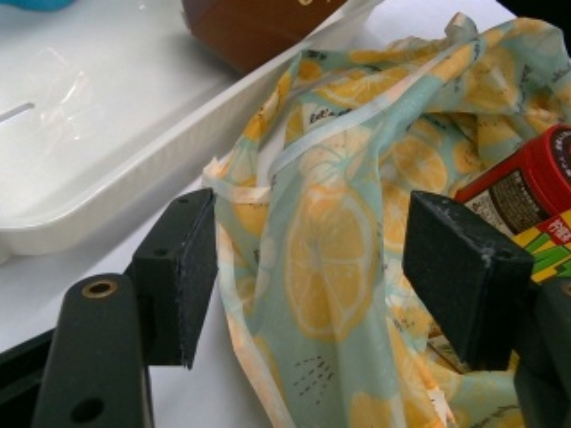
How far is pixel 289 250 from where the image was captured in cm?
13.7

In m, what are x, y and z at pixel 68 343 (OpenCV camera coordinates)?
(-0.032, 0.019, 0.056)

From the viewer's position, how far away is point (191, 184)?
19.7 centimetres

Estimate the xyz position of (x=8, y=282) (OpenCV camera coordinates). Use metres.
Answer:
(-0.108, 0.027, 0.147)

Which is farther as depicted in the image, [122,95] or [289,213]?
[122,95]

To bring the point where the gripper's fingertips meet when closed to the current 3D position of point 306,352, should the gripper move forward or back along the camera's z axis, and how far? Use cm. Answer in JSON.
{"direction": "forward", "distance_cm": 2.3}

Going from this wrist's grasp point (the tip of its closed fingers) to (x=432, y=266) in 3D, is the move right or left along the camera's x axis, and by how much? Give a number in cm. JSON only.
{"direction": "right", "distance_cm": 2.8}

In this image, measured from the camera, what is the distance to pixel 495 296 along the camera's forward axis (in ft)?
0.241

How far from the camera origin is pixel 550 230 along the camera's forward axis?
0.615 ft

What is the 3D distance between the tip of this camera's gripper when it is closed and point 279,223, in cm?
3.5

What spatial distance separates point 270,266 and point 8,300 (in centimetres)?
10.1

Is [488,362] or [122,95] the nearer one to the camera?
[488,362]

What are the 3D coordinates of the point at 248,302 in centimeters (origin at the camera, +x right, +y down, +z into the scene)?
(-1.6, 3.9, 17.0)

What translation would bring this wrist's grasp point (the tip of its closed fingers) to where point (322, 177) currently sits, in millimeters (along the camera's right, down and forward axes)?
(6, -15, 24)

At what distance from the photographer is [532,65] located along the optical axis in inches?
9.58

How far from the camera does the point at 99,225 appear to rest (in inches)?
6.43

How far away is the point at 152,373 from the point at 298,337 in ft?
0.204

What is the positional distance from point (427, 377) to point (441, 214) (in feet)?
0.245

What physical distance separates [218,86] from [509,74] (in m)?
0.186

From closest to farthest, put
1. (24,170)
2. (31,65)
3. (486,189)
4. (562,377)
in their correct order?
(562,377) < (24,170) < (31,65) < (486,189)

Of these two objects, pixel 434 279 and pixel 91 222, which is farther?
pixel 91 222

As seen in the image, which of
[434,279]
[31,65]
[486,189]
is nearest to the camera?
[434,279]

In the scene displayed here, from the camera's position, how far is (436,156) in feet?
0.930

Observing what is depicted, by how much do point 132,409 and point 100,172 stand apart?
15.6cm

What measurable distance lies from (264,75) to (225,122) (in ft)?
0.103

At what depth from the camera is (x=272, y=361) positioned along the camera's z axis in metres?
0.148

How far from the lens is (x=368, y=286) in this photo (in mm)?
112
